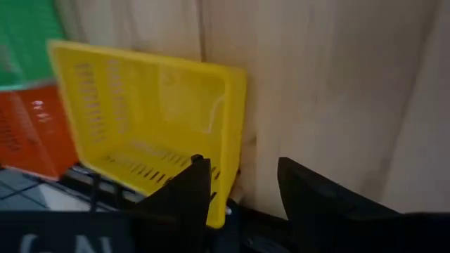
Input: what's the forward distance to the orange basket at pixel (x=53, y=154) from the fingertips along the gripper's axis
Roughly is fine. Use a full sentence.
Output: The approach-axis offset between the TCP and the orange basket at pixel (x=53, y=154) is 14 cm.
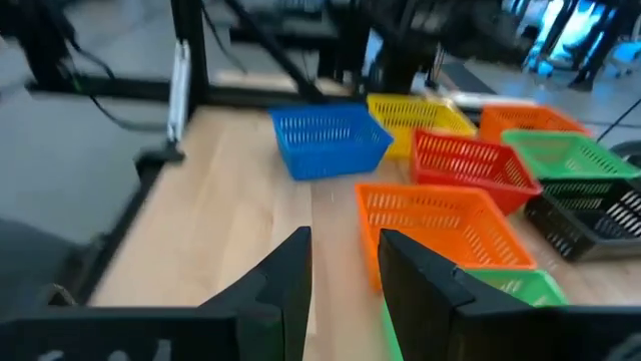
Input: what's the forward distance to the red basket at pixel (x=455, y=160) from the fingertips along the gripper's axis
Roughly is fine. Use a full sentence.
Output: The approach-axis offset between the TCP and the red basket at pixel (x=455, y=160) is 37 cm.
